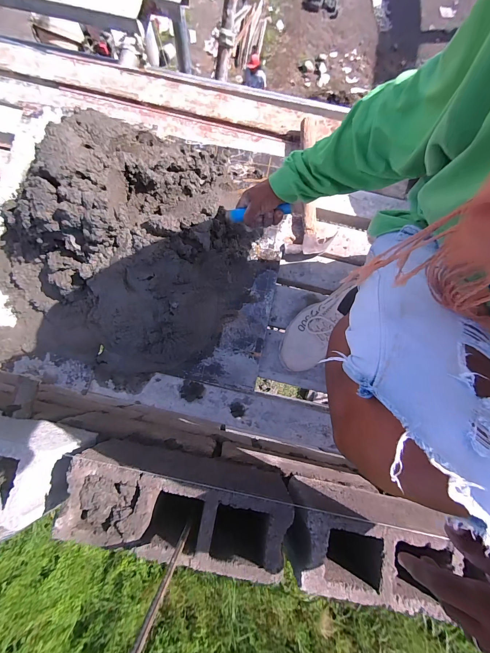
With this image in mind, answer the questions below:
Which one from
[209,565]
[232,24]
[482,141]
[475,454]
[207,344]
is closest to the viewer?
[475,454]

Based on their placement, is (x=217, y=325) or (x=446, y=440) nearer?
(x=446, y=440)

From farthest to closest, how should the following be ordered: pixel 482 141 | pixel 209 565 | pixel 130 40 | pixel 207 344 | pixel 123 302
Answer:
pixel 130 40
pixel 207 344
pixel 123 302
pixel 209 565
pixel 482 141

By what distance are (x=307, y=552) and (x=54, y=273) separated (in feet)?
2.472

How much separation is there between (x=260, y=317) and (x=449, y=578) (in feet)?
1.616

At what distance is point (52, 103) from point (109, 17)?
35.0 centimetres

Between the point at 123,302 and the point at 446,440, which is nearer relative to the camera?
the point at 446,440

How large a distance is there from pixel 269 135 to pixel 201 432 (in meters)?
0.935

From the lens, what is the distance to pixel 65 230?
0.542 meters

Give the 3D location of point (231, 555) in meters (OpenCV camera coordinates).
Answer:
(-0.023, 0.399, 0.466)

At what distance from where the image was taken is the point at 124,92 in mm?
756

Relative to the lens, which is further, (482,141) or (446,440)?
(482,141)

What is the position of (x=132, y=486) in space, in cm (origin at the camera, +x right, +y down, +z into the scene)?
(-20.1, 28.6, 47.8)

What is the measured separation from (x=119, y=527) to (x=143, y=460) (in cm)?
10.8

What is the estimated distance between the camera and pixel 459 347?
0.214 metres

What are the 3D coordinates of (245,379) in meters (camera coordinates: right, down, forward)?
(0.000, 0.123, 0.622)

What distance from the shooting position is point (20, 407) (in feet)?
2.228

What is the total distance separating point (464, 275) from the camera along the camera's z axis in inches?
8.38

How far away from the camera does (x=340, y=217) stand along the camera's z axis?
710 mm

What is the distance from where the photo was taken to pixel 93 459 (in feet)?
1.617

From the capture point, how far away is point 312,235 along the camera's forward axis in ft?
2.181

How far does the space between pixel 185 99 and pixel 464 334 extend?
35.57 inches

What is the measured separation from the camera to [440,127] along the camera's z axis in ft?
0.802
